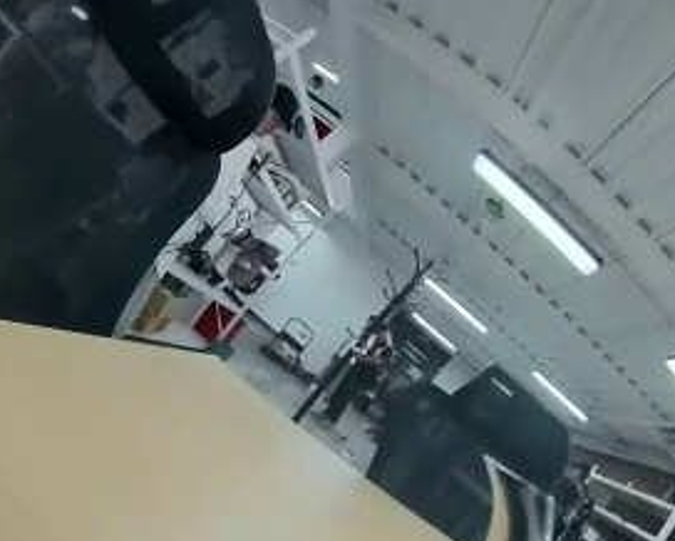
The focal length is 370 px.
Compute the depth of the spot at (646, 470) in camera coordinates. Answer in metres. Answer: roughly 1.98 m
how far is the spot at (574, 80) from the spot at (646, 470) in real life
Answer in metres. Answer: roughly 2.87 m
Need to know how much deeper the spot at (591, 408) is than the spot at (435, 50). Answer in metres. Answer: roughly 0.95 m
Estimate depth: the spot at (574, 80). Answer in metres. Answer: roughly 1.27 m
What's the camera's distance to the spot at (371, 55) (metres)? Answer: roughly 2.15 m
